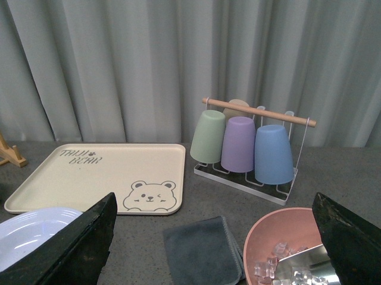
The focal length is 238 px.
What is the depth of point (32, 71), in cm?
62.6
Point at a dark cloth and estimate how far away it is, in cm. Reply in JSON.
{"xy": [203, 250], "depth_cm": 40.7}
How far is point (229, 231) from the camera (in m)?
0.43
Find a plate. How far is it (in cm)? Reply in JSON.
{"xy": [29, 237], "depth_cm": 42.3}
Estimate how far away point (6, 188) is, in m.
0.57
